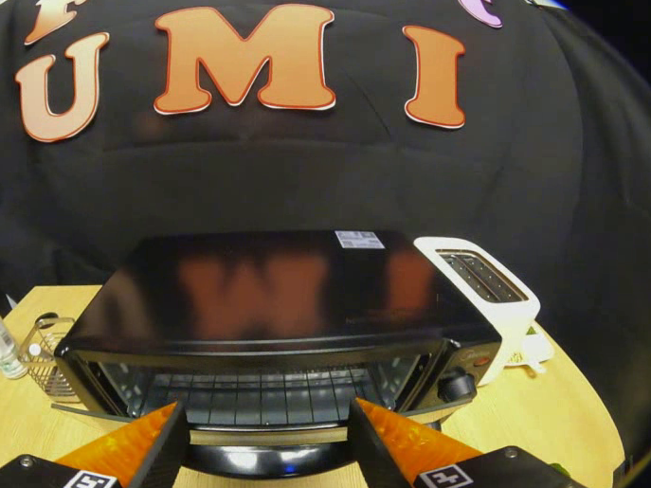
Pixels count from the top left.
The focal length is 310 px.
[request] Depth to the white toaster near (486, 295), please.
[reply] 31.7 cm.
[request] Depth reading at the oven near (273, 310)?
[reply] 18.8 cm.
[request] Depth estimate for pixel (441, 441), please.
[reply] 9.2 cm.
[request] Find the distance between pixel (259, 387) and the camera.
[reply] 27.8 cm.
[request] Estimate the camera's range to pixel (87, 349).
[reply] 13.4 cm.
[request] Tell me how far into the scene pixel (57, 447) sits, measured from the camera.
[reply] 16.8 cm.
